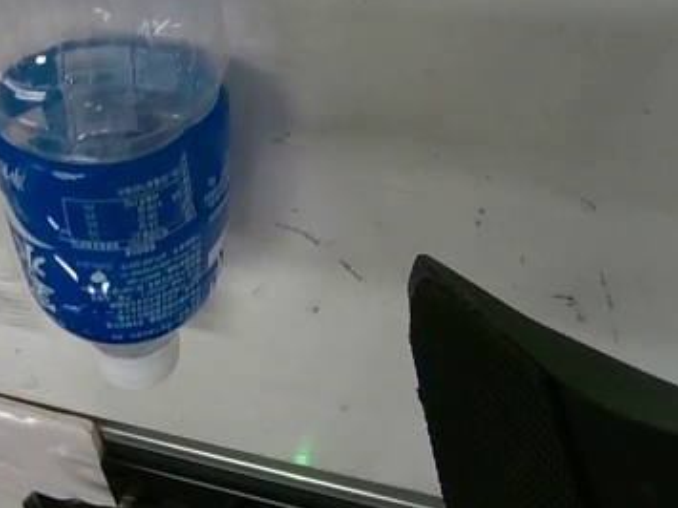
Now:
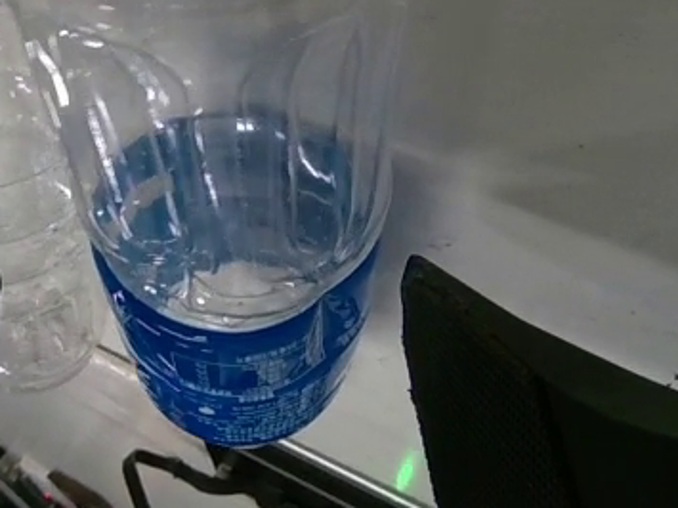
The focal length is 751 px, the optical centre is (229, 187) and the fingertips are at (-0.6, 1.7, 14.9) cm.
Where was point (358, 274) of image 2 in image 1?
[213, 128]
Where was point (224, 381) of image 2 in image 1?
[110, 224]
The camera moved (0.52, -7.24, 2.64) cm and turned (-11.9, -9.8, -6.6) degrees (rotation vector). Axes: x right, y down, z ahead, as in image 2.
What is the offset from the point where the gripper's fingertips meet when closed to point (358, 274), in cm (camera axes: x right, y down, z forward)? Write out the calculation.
Same point in image 1: (213, 128)
Lens distortion: small
Corrected for the turn = (213, 128) rotated by (11.9, 9.8, 6.6) degrees = (361, -30)
Disparity in y = -30 - 274 = -304 px
Pixels from centre = -30 - 187 = -217 px
Depth = (focal length · move down - pixels from centre · move ahead) / disparity = (751 · (-7.24) - (-217) · 2.64) / (-304) = (-5437.24 - (-572.88)) / (-304) = -4864.36 / (-304) = 16.0 cm
Right of the camera = (x - centre x) · depth / focal length = (358 - 229) · 16.0 / 751 = 2.7 cm
Down from the camera = (y - centre y) · depth / focal length = (274 - 187) · 16.0 / 751 = 1.9 cm
Offset = (right, down, depth) - fingertips = (2.7, 1.9, 16.0) - (-0.6, 1.7, 14.9) = (3.3, 0.2, 1.1) cm
Between the fingers? maybe
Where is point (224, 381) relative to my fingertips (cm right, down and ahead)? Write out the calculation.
Same point in image 1: (110, 224)
Lens distortion: small
Corrected for the turn = (110, 224) rotated by (11.9, 9.8, 6.6) degrees = (245, 61)
Disparity in y = 61 - 381 = -320 px
Pixels from centre = 61 - 187 = -126 px
Depth = (focal length · move down - pixels from centre · move ahead) / disparity = (751 · (-7.24) - (-126) · 2.64) / (-320) = (-5437.24 - (-332.64)) / (-320) = -5104.6 / (-320) = 16.0 cm
Right of the camera = (x - centre x) · depth / focal length = (224 - 229) · 16.0 / 751 = -0.1 cm
Down from the camera = (y - centre y) · depth / focal length = (381 - 187) · 16.0 / 751 = 4.1 cm
Offset = (right, down, depth) - fingertips = (-0.1, 4.1, 16.0) - (-0.6, 1.7, 14.9) = (0.5, 2.4, 1.1) cm
Between the fingers? no
